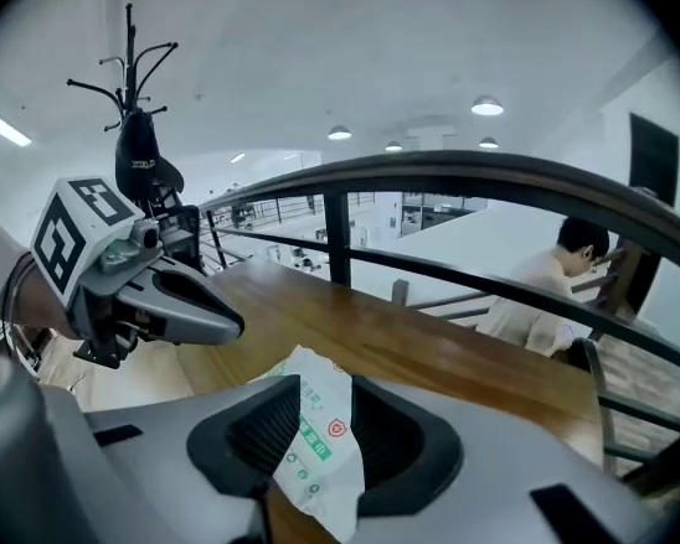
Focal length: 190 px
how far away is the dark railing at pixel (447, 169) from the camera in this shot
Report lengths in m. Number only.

0.286

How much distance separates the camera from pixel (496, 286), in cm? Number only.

31.3

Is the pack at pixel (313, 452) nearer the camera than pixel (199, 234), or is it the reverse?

pack at pixel (313, 452)

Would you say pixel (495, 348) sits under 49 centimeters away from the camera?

Yep

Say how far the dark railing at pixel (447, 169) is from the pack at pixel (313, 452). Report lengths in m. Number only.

0.433

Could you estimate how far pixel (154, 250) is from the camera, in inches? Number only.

5.0

